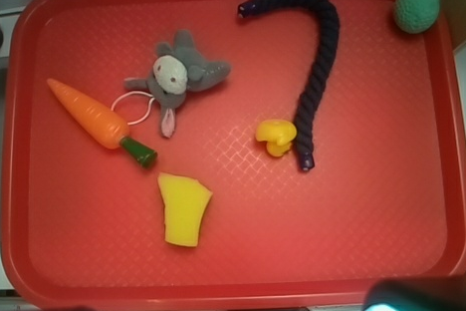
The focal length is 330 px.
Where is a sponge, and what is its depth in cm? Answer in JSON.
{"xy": [183, 210], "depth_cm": 29.1}
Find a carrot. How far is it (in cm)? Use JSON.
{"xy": [90, 116], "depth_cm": 29.5}
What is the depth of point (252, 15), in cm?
31.2
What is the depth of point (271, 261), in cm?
30.1
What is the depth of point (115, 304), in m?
0.283
